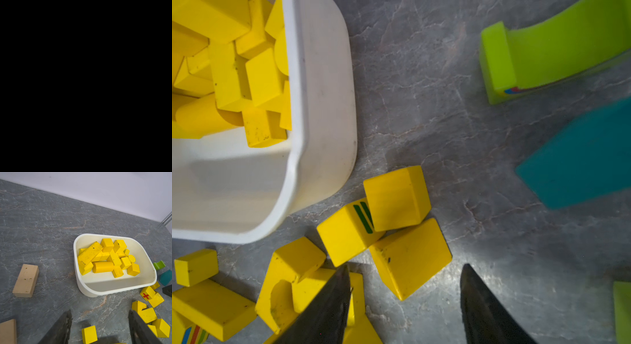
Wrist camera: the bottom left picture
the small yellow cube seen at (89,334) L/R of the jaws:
left
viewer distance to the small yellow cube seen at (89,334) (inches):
8
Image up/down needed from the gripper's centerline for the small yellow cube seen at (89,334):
down
